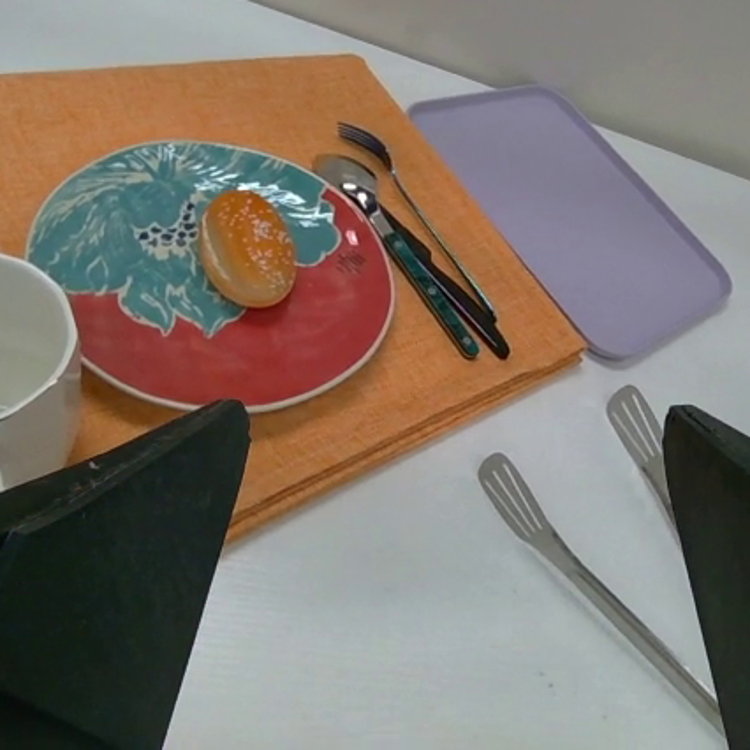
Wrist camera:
Pick the bread seen at (249, 247) as your reference: is the lilac tray seen at (573, 213) to the left or to the right in the frame?
(a) right (b) left
Answer: (a) right
The bread seen at (249, 247) is fixed in place. Closer to the camera or farther from it: which way does the lilac tray seen at (573, 213) have to go to reach it?
(a) farther (b) closer
Answer: (b) closer
Does the bread seen at (249, 247) have a width larger than 3 cm?
(a) No (b) Yes
Answer: (b) Yes
